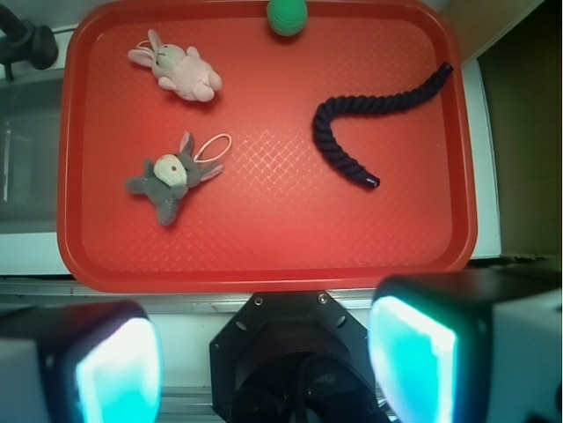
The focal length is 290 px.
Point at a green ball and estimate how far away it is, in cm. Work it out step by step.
Position in the image: (288, 14)
Opposite edges: (267, 18), (307, 18)
Size in the image = 307 - 267 = 40 px
True size ~ 3.9 cm
Depth = focal length * true size / size in the image = 290 * 3.9 / 40 = 28.3 cm
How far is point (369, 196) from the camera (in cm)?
29.2
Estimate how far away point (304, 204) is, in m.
0.290
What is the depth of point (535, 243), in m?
0.262
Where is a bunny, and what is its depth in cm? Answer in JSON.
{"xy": [180, 71], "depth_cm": 26.2}
